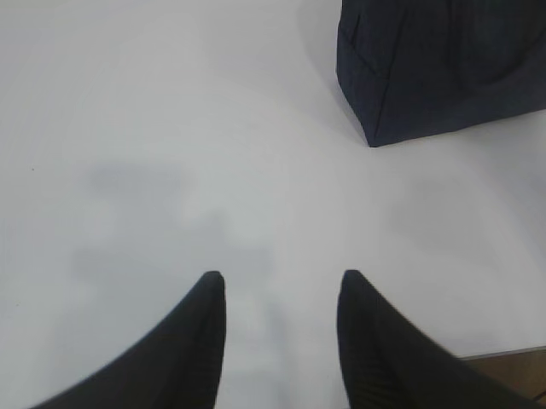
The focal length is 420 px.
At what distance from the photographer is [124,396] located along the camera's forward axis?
6.4 centimetres

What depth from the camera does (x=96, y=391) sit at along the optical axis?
6.5cm

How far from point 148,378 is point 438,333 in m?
0.29

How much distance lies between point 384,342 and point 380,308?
0.01m

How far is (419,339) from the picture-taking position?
8.2cm

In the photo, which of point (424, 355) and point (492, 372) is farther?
point (492, 372)

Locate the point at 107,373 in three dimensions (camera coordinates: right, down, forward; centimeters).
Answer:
(-2.8, 3.1, 7.2)

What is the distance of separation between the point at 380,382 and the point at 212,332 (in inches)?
1.59

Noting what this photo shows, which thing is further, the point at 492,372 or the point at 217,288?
the point at 492,372

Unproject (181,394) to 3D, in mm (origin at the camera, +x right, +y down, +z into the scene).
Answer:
(-15, 35, 71)

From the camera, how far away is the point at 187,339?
82mm

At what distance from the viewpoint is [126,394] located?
6.4cm

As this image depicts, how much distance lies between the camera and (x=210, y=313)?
9.7cm

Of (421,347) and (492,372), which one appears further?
(492,372)

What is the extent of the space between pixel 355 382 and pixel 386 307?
0.070ft

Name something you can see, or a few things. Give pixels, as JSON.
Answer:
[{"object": "lunch bag", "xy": [444, 64]}]

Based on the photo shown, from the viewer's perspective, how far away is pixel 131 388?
0.217 ft

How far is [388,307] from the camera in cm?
9.2
